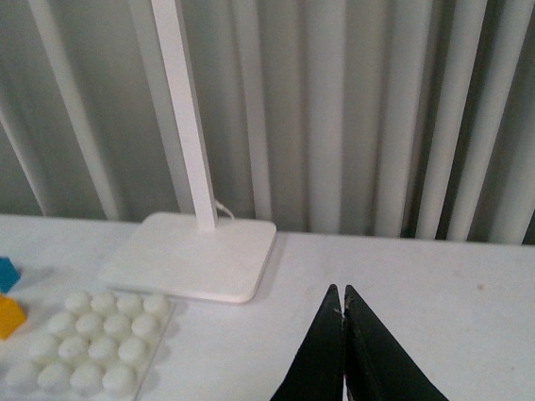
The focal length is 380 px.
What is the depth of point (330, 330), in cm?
7.9
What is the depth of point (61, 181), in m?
0.69
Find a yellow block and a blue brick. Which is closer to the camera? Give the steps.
Yellow block: pixel (11, 317), depth ~ 43.4 cm
Blue brick: pixel (8, 273), depth ~ 50.0 cm
Depths: 43.4 < 50.0
Closer to the camera: yellow block
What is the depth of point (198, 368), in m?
0.40
